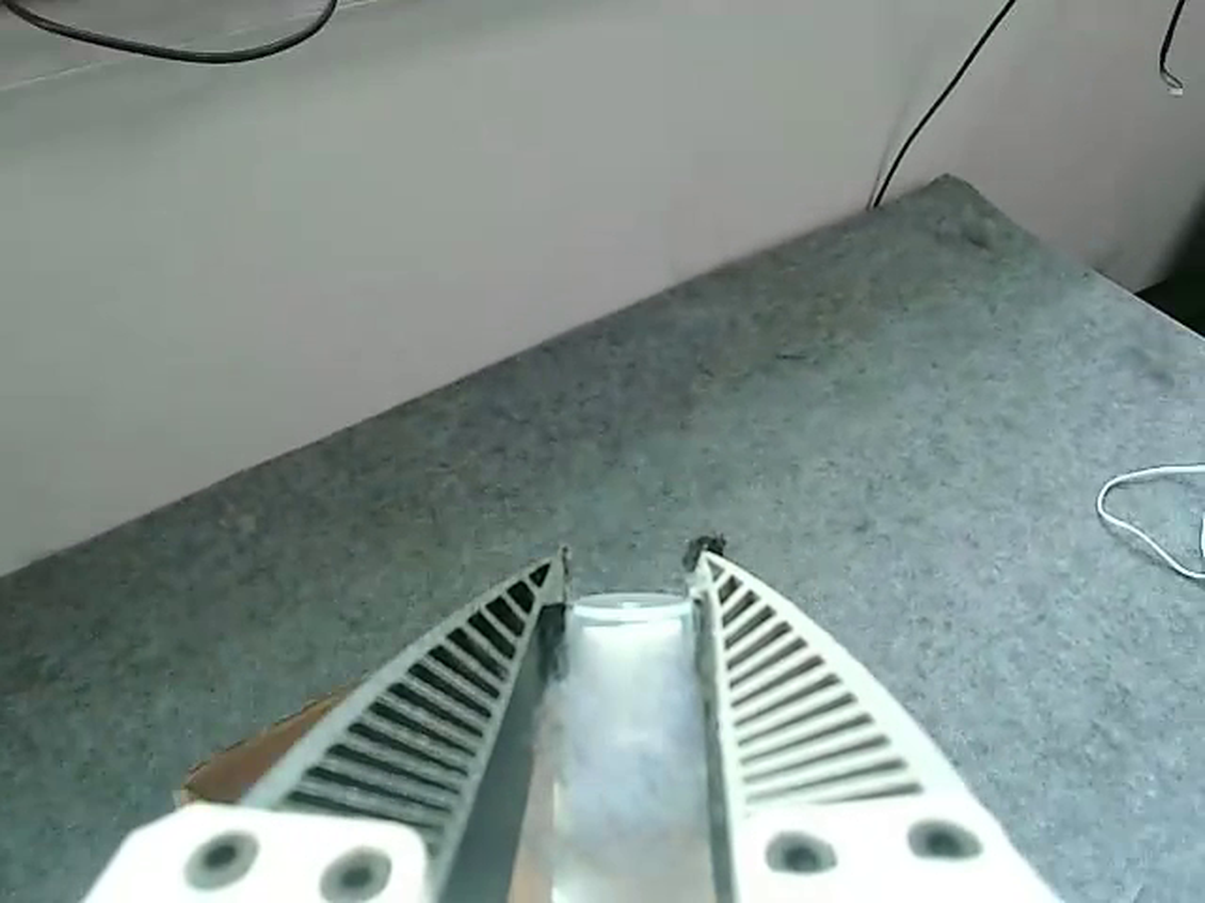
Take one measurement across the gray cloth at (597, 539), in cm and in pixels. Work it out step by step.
Actual span ≈ 54.8 cm
Opposite edges: (98, 539), (1119, 540)
Span in pixels = √((1119 - 98)² + (540 - 539)²) = 1021 px
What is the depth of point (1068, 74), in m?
0.702
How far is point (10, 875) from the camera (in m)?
0.348
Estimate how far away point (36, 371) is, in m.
0.384
